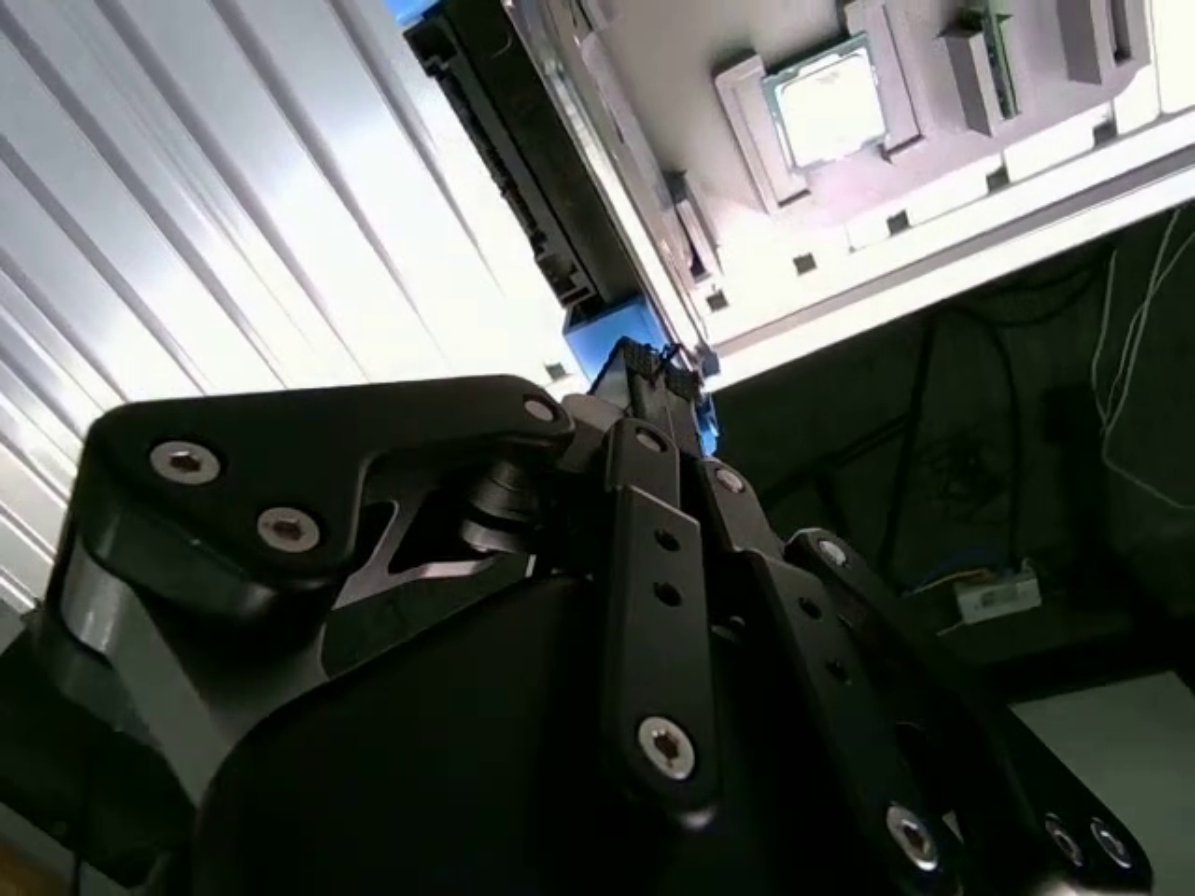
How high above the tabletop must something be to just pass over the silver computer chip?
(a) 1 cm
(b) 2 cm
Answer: b
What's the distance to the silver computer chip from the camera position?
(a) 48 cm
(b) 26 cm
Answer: b
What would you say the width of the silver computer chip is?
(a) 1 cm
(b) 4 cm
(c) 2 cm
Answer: b
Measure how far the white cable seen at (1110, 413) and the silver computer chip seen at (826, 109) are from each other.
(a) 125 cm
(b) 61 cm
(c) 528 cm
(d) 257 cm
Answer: a
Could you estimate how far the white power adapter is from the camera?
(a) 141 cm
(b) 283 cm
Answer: a
